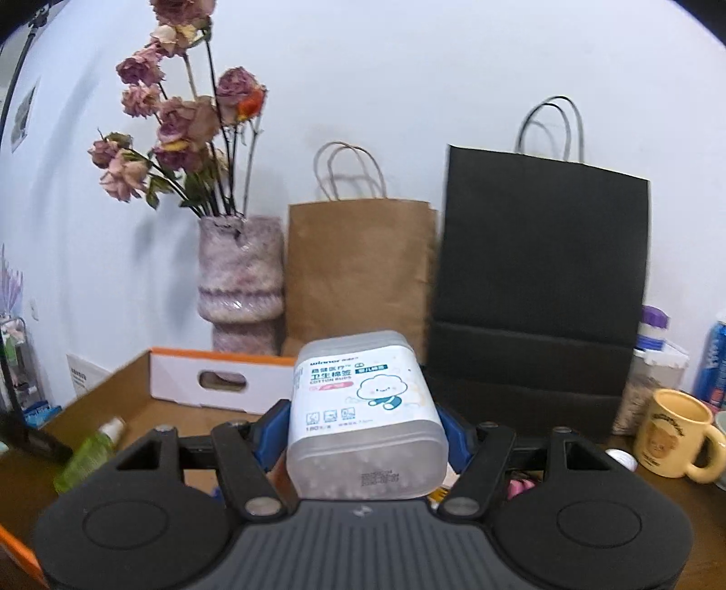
Comparing the translucent cotton bud box located at 365,408 and pixel 278,334, the smaller distance from the camera belongs to the translucent cotton bud box located at 365,408.
The range from the camera to pixel 531,297 is 13.2 in.
From the viewpoint of this photo, pixel 397,178 is 17.7 in away.
Measured point to point, the translucent cotton bud box located at 365,408 and pixel 397,178 are 16.5 in apart.
